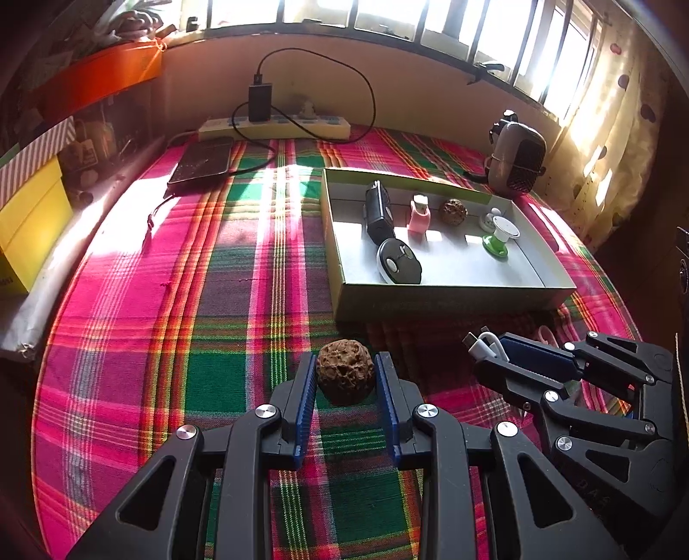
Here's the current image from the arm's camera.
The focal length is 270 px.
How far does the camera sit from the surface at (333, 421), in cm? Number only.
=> 13.0
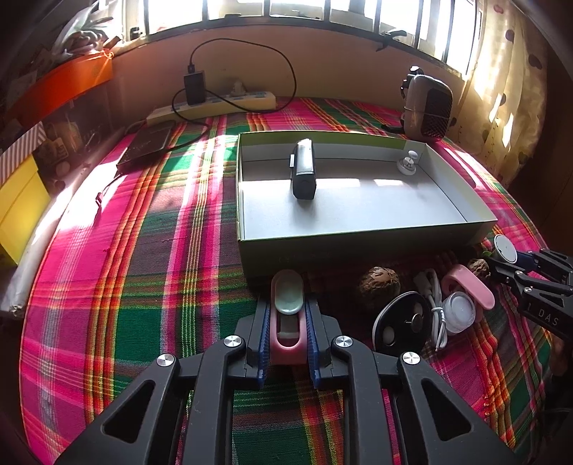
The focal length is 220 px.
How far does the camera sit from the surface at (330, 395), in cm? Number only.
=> 9.5
